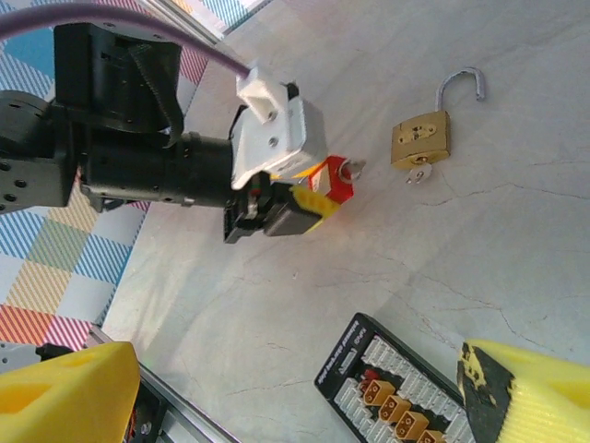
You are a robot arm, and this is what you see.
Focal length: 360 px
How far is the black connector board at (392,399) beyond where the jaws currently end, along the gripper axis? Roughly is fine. 9 centimeters
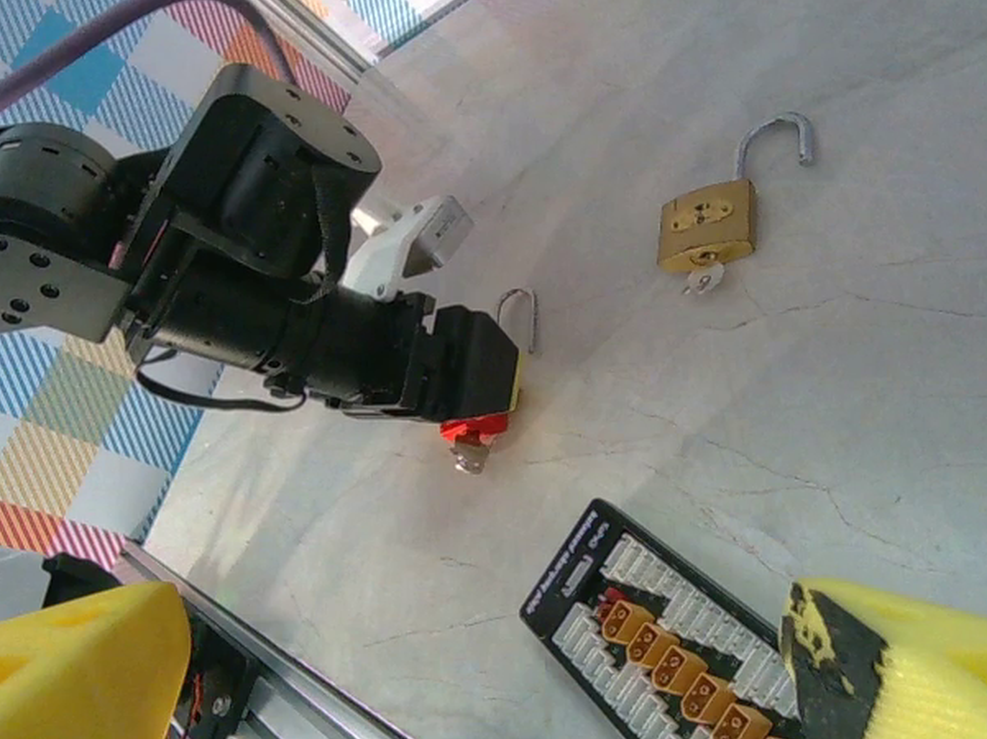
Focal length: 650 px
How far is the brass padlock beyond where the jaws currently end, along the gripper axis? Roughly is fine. 26 centimeters
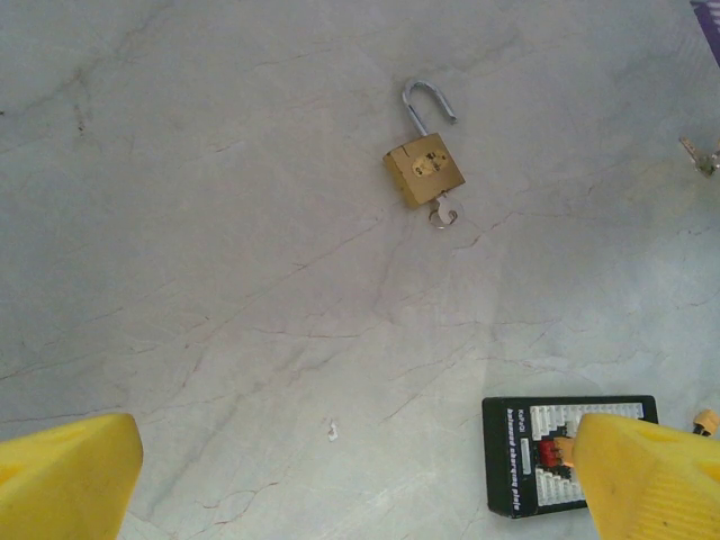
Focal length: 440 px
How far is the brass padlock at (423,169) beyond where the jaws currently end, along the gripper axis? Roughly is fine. 21 centimeters
